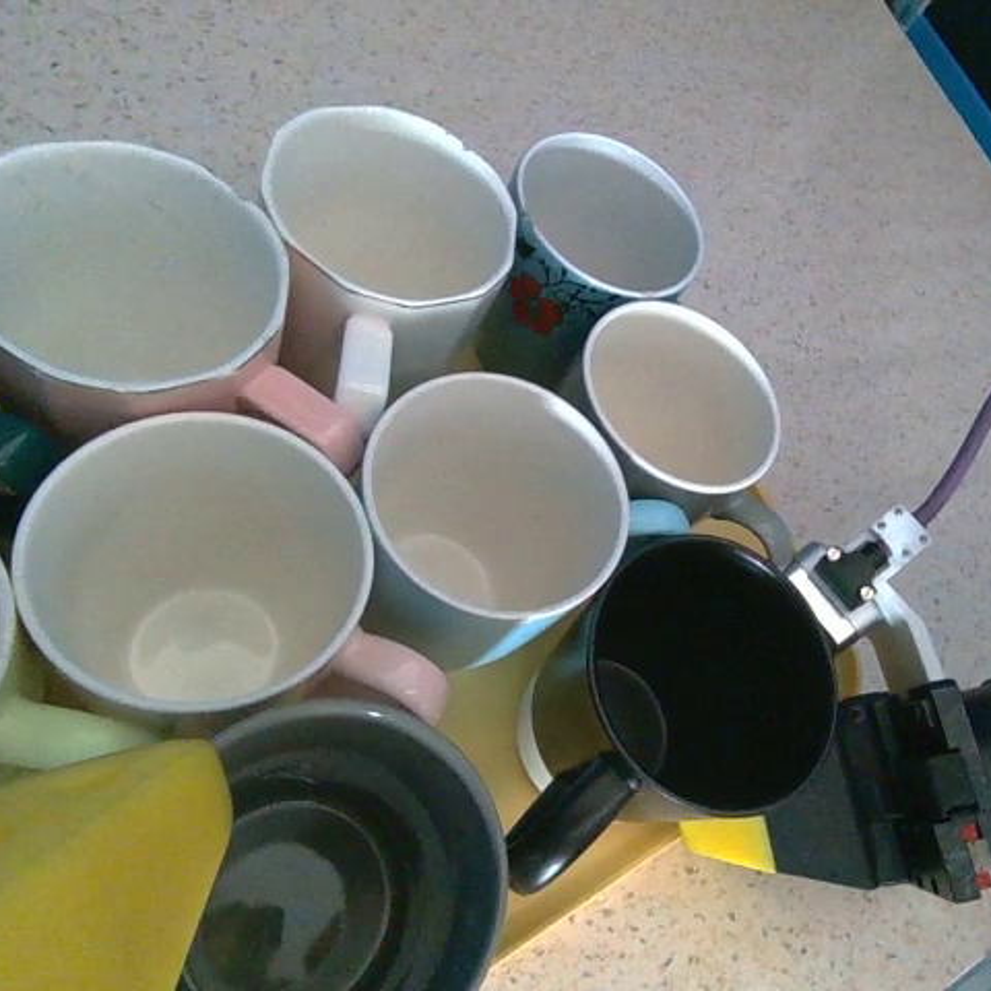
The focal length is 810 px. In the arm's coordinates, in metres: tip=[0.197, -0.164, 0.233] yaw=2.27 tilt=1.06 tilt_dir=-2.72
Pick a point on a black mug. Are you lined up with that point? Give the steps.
Black mug: at (705, 672)
Going straight down, the gripper lands at: (343, 890)
Error right in the image ≈ 0.118 m
Error up in the image ≈ 0.080 m
Image right, in the arm's axes = (cos(yaw), sin(yaw)) = (cos(2.27), sin(2.27)) = (-0.644, 0.765)
Image up, in the arm's axes = (-sin(yaw), cos(yaw)) = (-0.765, -0.644)
Move = error right * image right + error up * image up = 0.118 * (-0.644, 0.765) + 0.080 * (-0.765, -0.644) = (-0.137, 0.039) m
Target = tip + move = (0.197, -0.164) + (-0.137, 0.039) = (0.060, -0.125) m
Length of the move = sqrt((-0.137)^2 + 0.039^2) = 0.142 m
Lined up (within 0.02 m)? 0.142 >= 0.02, so no
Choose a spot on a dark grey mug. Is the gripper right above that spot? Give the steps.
Dark grey mug: at (343, 878)
Going straight down, the gripper lands at: (343, 890)
Error right in the image ≈ 0.000 m
Error up in the image ≈ 0.004 m
Image right, in the arm's axes = (cos(yaw), sin(yaw)) = (cos(2.27), sin(2.27)) = (-0.644, 0.765)
Image up, in the arm's axes = (-sin(yaw), cos(yaw)) = (-0.765, -0.644)
Move = error right * image right + error up * image up = 0.000 * (-0.644, 0.765) + 0.004 * (-0.765, -0.644) = (-0.003, -0.003) m
Target = tip + move = (0.197, -0.164) + (-0.003, -0.003) = (0.194, -0.167) m
Length of the move = sqrt((-0.003)^2 + (-0.003)^2) = 0.004 m
Lined up (within 0.02 m)? 0.004 < 0.02, so yes
